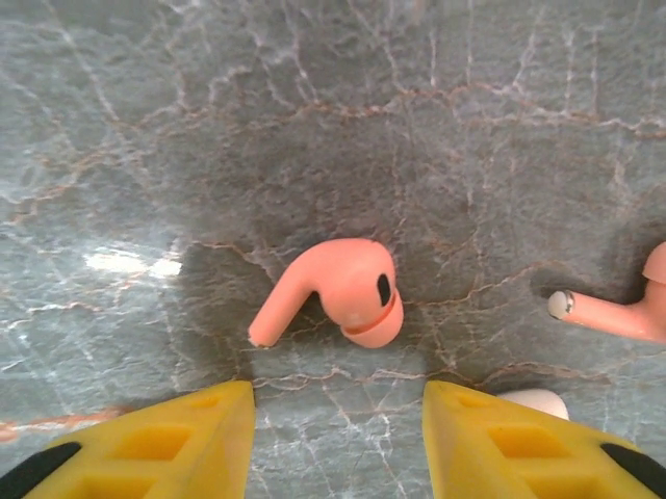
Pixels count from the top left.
> Q: distance between the point at [251, 289] and the point at [635, 261]?
A) 0.133 meters
B) 0.077 meters
C) 0.230 meters
B)
> Please report the distance between the lens and the point at [107, 103].
A) 0.038 meters
B) 0.068 meters
B)
> Depth to the coral earbud at [337, 290], please.
A) 0.032 meters
B) 0.015 meters
C) 0.069 meters
C)
> For this image, determine the depth of the point at [355, 173].
A) 0.222 meters
B) 0.042 meters
C) 0.127 meters
D) 0.073 meters
D)
> I'd like the distance from the camera to the point at [635, 261].
A) 0.080 meters
B) 0.122 meters
C) 0.185 meters
A)
> From the camera, how far is the point at [181, 41]?
A) 0.042 meters
B) 0.027 meters
C) 0.064 meters
C)
> How far back from the lens is the point at [251, 289]?
A) 0.083 meters
B) 0.177 meters
C) 0.375 meters
D) 0.039 meters
A)
> i need the depth for the point at [189, 451]
A) 0.125 meters
B) 0.031 meters
C) 0.062 meters
C)
